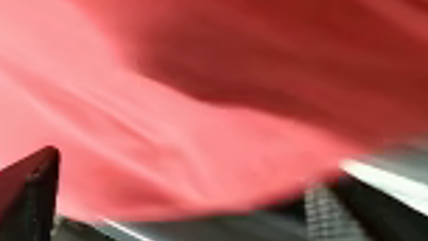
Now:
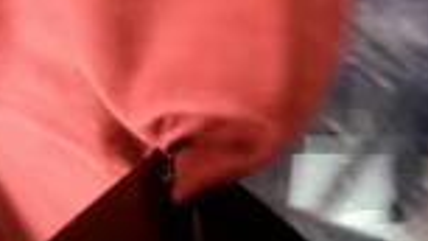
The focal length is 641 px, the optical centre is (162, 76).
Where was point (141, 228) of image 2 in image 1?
on the gripper
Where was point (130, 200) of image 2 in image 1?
on the gripper
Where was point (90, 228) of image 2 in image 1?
on the gripper
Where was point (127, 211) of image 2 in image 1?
on the gripper
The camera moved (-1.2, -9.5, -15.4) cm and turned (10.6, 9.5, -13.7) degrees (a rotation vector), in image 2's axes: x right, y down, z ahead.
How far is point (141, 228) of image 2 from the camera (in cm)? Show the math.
Match in image 1: it moves with the camera, so can't triangulate
Estimated depth ~ 11.5 cm
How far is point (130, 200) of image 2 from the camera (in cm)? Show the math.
Match in image 1: it moves with the camera, so can't triangulate
Estimated depth ~ 12.7 cm
